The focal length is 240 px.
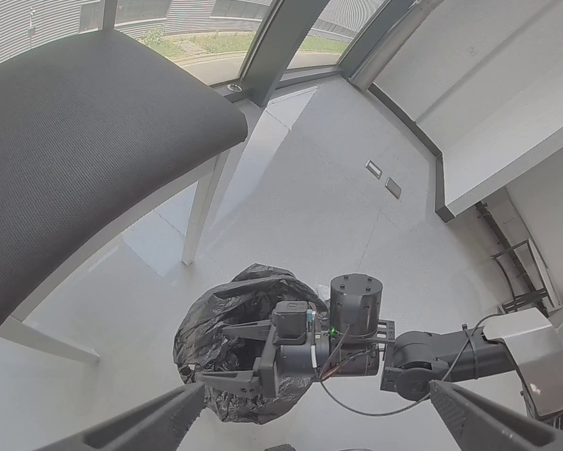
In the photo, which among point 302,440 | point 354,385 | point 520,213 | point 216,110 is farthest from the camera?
point 520,213

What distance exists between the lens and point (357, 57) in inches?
76.12

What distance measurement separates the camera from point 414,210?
139.8 centimetres

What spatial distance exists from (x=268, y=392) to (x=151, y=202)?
0.249 m

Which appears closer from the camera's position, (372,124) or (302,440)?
(302,440)

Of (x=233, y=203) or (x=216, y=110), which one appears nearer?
(x=216, y=110)

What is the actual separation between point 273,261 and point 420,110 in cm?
231.5

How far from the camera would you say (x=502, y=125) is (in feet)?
4.704

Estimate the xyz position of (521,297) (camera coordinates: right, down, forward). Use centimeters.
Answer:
(204.3, 53.4, 141.1)

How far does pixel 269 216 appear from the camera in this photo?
33.32 inches

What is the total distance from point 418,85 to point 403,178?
3.948ft

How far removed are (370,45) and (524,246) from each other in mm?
2561

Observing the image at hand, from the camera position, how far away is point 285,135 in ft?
3.826

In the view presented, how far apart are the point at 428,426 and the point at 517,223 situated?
2.397m

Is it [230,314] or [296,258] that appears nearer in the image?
[230,314]

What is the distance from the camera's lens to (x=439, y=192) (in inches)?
67.48

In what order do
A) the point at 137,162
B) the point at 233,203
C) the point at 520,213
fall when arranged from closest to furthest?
the point at 137,162 < the point at 233,203 < the point at 520,213

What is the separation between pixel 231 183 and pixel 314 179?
0.388 metres

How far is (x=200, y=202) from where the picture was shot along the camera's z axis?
1.515 ft

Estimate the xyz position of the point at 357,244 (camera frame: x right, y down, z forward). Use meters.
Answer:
(0.314, 0.075, 0.968)

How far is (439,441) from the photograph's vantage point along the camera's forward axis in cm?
59.1

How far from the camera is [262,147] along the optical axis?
41.00 inches

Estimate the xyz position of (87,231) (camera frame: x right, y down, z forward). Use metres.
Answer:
(-0.166, -0.001, 0.181)
